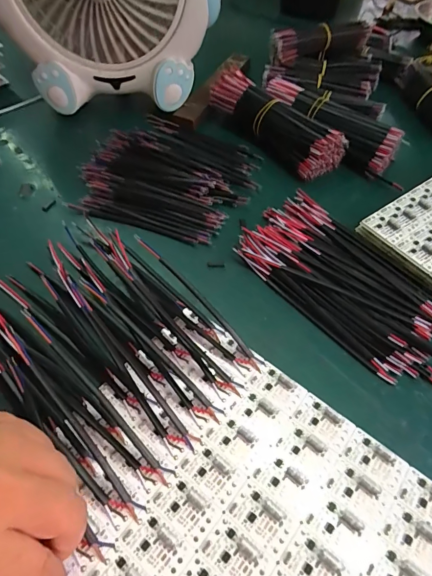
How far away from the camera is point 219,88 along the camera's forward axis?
18.56 inches

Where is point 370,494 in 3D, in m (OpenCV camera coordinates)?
(0.099, 0.132, 0.241)

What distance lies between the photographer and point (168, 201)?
38.8 cm

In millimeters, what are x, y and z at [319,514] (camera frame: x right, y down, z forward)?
(64, 140, 233)

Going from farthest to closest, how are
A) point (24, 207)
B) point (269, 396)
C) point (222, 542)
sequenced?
point (24, 207), point (269, 396), point (222, 542)

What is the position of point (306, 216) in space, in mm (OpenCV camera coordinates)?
(93, -73, 389)

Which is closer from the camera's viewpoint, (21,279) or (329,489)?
(329,489)

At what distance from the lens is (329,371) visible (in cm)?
29.3

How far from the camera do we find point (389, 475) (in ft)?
0.819

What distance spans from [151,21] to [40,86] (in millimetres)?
157

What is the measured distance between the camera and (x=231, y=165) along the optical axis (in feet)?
1.412

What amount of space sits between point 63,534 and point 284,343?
193mm

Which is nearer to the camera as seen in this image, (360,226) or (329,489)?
(329,489)

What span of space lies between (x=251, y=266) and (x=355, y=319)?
10.0 centimetres

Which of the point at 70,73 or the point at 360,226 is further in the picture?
the point at 70,73

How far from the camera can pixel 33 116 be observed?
50.9 centimetres

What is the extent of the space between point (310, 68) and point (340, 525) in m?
0.558

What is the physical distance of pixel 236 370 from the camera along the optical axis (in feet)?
0.947

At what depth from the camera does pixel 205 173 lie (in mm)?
407

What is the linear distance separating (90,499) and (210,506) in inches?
2.94

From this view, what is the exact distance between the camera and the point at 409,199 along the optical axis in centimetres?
38.8

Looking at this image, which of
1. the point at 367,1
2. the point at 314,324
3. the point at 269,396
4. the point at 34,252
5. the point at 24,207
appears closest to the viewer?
the point at 269,396

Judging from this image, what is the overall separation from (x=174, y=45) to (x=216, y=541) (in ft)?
1.603
